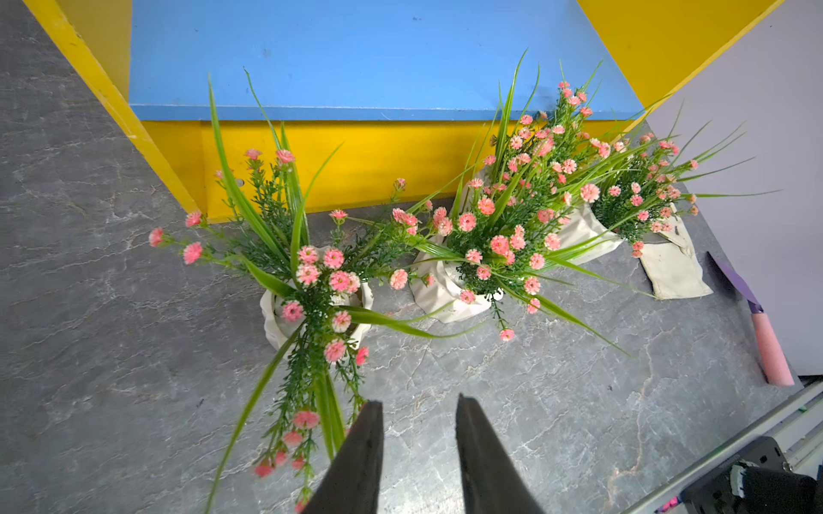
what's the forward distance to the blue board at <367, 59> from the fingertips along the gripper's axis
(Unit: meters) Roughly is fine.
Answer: 0.22 m
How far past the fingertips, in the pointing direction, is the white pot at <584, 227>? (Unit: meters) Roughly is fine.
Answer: 0.27 m
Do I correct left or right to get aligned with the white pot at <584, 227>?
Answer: right
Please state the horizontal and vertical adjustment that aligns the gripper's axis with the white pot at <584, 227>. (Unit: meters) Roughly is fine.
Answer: right 0.21 m and down 0.05 m
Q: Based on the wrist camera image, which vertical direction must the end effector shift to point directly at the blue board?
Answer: up
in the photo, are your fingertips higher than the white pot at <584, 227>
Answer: nope
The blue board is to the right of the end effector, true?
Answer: nope
